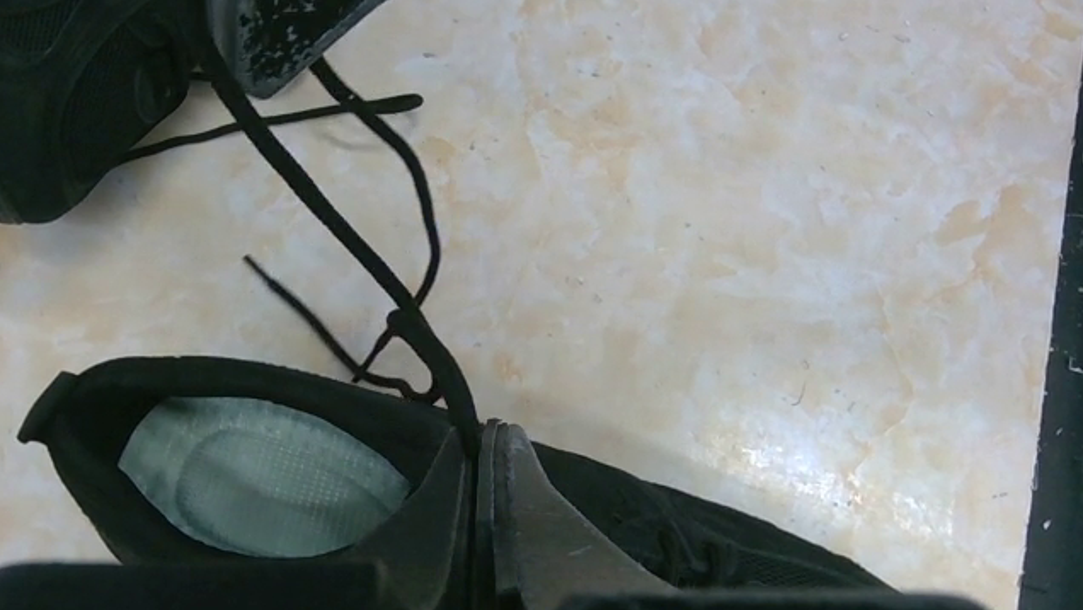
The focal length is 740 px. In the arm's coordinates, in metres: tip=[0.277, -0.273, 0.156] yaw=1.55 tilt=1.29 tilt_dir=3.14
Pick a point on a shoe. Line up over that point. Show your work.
Shoe: pixel (38, 58)
Where the gripper would land: (511, 552)
Gap right in the image ≈ -0.160 m
Gap up in the image ≈ 0.153 m
Image right, in the arm's axes = (cos(yaw), sin(yaw)) = (cos(1.55), sin(1.55)) = (0.021, 1.000)
Image up, in the arm's axes = (-sin(yaw), cos(yaw)) = (-1.000, 0.021)
Move = gap right × image right + gap up × image up = -0.160 × (0.021, 1.000) + 0.153 × (-1.000, 0.021) = (-0.156, -0.157) m
Target = tip + move = (0.277, -0.273) + (-0.156, -0.157) = (0.121, -0.430) m
Distance to move = √((-0.156)² + (-0.157)²) = 0.221 m
Lined up to begin with (within 0.02 m)? 0.221 ≥ 0.02, so no
